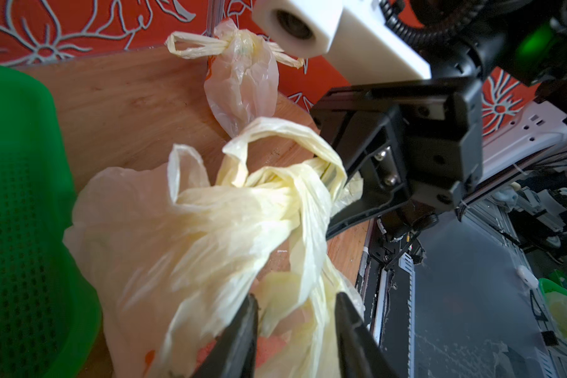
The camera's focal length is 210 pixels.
> How much do the fingers need to go left or right to get in line with the green perforated basket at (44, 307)?
left: 26.5 centimeters
> Where is the green perforated basket vertically relative to where my hand is pointing, in the wrist camera image?
down: 12.4 centimeters
> If the gripper moves 20 centimeters in the direction it points, is it still short of the green perforated basket, or not?
nope
